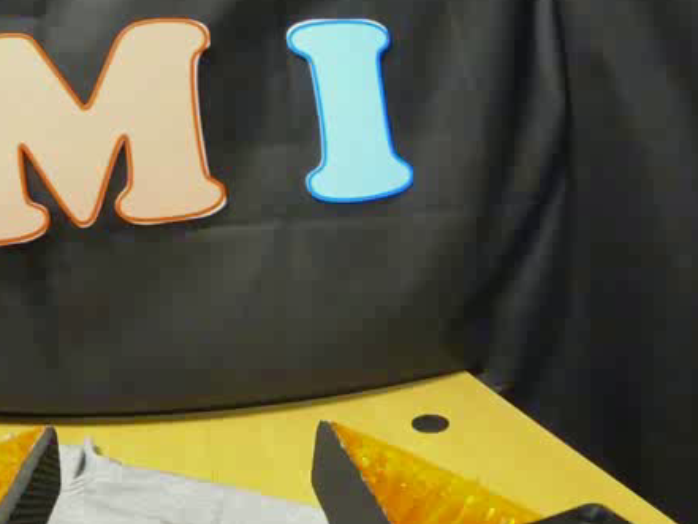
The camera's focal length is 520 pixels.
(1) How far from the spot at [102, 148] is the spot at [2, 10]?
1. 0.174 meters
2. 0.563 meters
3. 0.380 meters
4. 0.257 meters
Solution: 4. 0.257 meters
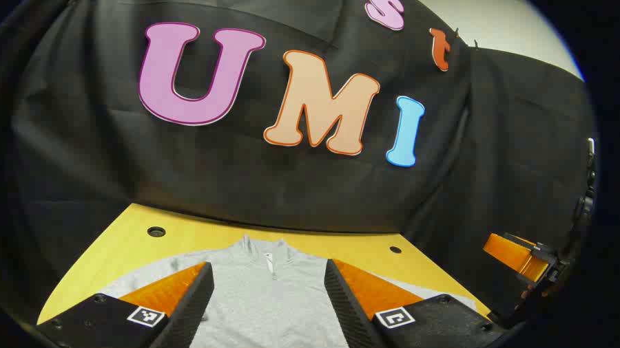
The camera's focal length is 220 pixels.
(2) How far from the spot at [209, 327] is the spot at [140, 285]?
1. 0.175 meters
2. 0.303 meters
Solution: 1. 0.175 meters
